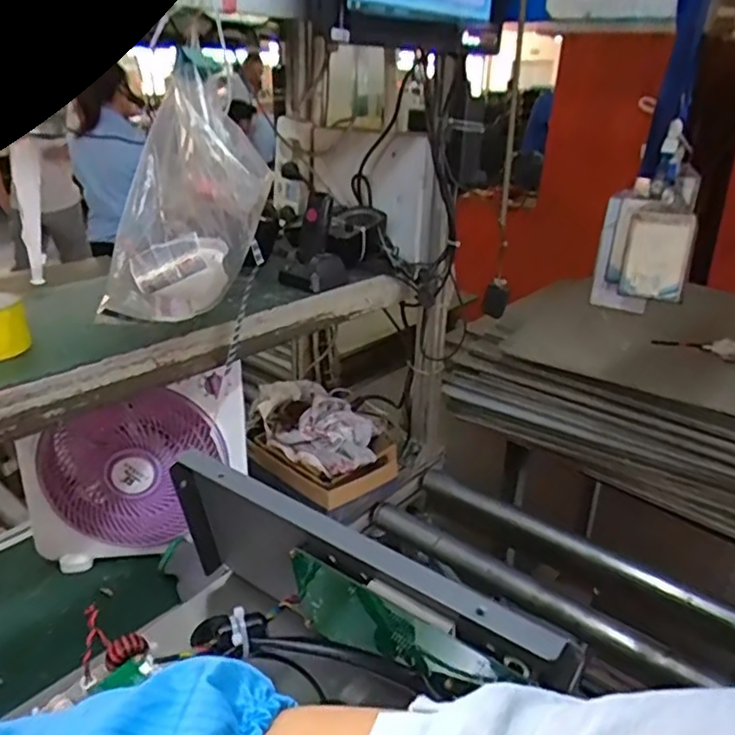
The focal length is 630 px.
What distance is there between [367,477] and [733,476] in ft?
2.016

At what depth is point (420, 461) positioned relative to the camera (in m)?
1.247

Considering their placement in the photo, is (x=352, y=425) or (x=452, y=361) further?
(x=452, y=361)

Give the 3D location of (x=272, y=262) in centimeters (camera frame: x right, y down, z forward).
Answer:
(-16.9, -18.7, 112.6)

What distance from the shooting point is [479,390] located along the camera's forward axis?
4.289ft

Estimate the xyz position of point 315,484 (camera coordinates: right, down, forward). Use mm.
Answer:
(-91, 204, 1097)

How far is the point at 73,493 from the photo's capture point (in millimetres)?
949

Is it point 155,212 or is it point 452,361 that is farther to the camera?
point 452,361

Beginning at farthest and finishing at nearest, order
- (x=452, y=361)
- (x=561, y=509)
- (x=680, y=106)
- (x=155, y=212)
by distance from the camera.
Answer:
1. (x=561, y=509)
2. (x=452, y=361)
3. (x=680, y=106)
4. (x=155, y=212)

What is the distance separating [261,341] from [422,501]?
594 millimetres

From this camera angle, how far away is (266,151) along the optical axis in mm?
1246

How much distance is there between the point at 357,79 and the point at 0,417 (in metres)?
0.825

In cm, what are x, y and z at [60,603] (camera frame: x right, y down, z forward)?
(-44.6, 34.2, 91.6)

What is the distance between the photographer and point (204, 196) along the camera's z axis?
0.720 meters

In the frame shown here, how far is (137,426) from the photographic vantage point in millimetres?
934

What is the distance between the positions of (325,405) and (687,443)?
25.21 inches

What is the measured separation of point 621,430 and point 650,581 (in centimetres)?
25.3

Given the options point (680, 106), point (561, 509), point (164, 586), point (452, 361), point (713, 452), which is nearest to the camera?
point (680, 106)

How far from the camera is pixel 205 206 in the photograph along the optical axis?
72.8cm

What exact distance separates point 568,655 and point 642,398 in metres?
0.824

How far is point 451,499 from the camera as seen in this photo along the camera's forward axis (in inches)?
49.05

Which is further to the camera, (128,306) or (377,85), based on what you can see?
(377,85)

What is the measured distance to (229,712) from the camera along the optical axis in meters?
0.239
